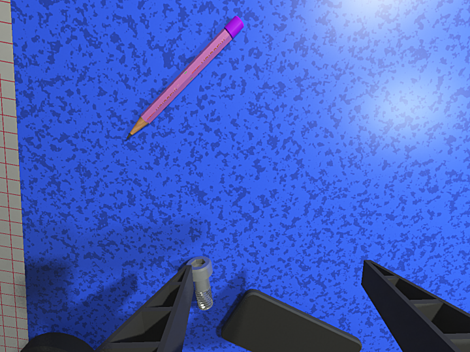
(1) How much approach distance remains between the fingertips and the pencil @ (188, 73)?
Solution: about 94 mm
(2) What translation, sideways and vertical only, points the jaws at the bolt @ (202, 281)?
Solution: left: 54 mm / down: 70 mm
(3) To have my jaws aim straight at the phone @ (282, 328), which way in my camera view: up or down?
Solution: down
